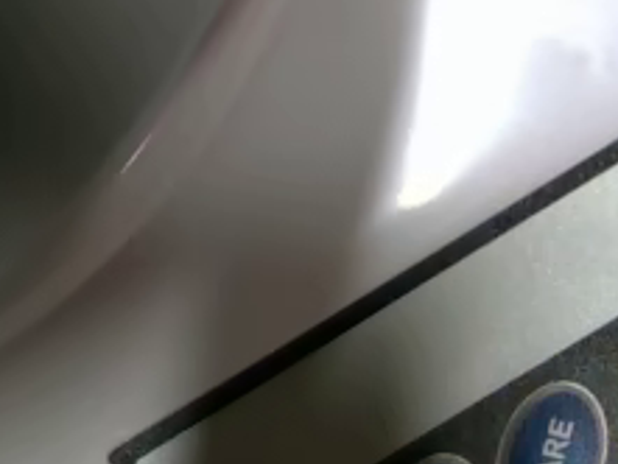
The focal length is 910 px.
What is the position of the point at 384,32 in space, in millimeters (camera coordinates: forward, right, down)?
(93, 8, -20)

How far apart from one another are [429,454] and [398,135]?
0.03 m

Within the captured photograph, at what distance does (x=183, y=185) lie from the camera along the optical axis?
93 mm

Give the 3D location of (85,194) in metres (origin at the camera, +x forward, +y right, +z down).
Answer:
(0.093, -0.023, -0.004)

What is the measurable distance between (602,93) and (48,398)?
6.4cm

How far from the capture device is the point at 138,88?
0.09m

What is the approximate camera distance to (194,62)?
94 millimetres

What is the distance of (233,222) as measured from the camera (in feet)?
0.30

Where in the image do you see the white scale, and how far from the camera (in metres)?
(532, 183), 0.092 metres

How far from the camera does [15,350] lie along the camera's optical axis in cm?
9.2

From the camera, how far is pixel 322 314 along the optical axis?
3.61 inches

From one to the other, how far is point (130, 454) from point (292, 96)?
40 millimetres

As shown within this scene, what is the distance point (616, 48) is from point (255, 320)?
45 millimetres

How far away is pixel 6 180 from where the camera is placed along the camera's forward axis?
9.2 centimetres

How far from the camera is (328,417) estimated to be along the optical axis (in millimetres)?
92
